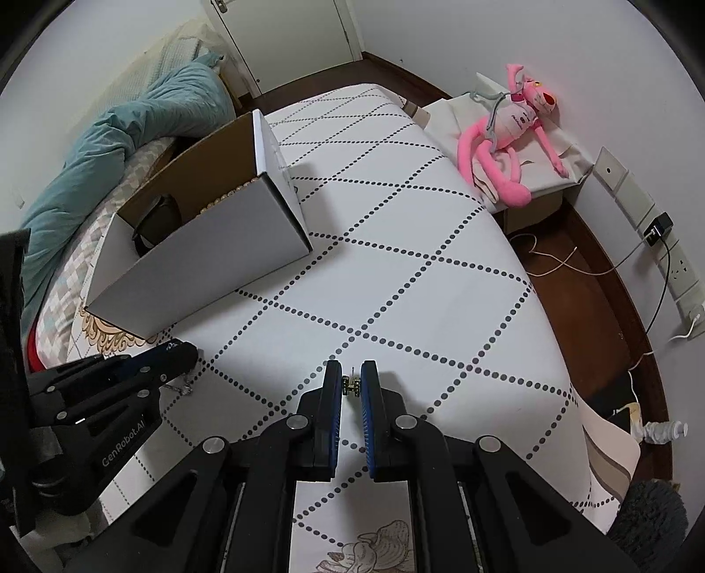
Which one is closer to the lens, pixel (339, 75) or pixel (243, 239), in this image? Answer in JSON.
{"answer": "pixel (243, 239)"}
Which one is closer to the lens, pixel (569, 258) or pixel (347, 369), in this image? Answer in JSON.
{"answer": "pixel (347, 369)"}
Which one is closer to the lens, pixel (163, 469) or pixel (375, 502), in this image? Answer in JSON.
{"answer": "pixel (375, 502)"}
Pixel (390, 362) is how far from the camera, in cm? Round it. Answer in JSON.
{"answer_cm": 14}
